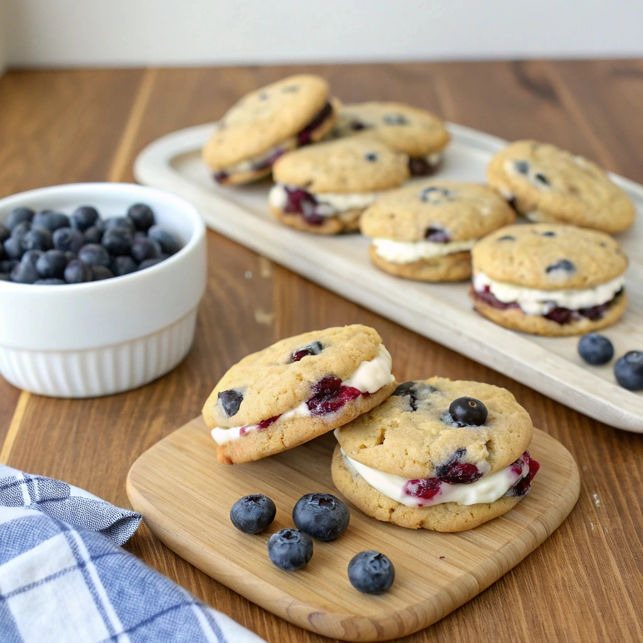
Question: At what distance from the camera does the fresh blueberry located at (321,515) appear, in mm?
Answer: 372 millimeters.

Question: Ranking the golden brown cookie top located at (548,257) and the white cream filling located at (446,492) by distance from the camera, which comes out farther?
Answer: The golden brown cookie top.

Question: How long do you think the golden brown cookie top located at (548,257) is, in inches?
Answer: 2.4 inches.

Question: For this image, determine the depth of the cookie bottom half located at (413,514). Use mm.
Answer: 377 millimeters.

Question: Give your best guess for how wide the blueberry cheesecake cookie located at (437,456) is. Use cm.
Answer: 6.2 centimeters.

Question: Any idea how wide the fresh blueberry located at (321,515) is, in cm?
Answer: 1.7 centimeters.

